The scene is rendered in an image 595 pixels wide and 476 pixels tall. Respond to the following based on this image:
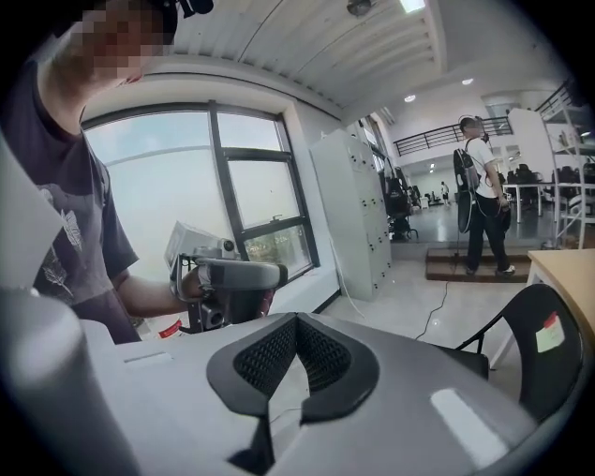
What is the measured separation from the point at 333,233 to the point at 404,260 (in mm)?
1594

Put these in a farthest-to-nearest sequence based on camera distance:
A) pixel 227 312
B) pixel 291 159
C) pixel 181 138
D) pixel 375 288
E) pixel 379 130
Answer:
pixel 379 130 > pixel 291 159 > pixel 375 288 > pixel 181 138 > pixel 227 312

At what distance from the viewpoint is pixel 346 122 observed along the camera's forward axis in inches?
83.22

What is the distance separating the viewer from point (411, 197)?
575.9 cm

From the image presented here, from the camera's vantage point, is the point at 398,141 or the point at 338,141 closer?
the point at 338,141

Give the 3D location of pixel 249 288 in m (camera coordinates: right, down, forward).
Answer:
(-0.046, 0.048, 0.128)

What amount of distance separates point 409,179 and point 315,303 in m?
7.620

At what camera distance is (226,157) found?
1.175 metres

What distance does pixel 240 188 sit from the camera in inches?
50.76

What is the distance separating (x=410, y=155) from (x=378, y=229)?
6.809 m

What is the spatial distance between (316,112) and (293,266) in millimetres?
2173

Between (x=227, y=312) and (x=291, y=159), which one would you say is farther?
(x=291, y=159)

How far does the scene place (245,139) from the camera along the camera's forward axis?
135.4 centimetres

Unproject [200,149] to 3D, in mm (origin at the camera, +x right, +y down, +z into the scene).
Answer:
(-905, -844, 1070)

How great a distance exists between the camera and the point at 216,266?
138 mm

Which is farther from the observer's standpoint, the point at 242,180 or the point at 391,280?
the point at 391,280

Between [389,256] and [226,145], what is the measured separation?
95.65 inches

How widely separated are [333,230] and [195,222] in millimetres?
1364

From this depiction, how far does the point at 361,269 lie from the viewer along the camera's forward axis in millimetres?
1417

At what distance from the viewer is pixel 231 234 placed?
1242 mm

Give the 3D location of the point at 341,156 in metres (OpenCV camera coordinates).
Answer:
(0.422, -0.790, 1.235)

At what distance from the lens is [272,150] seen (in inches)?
59.25

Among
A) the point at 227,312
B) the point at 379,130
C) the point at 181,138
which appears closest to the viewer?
the point at 227,312
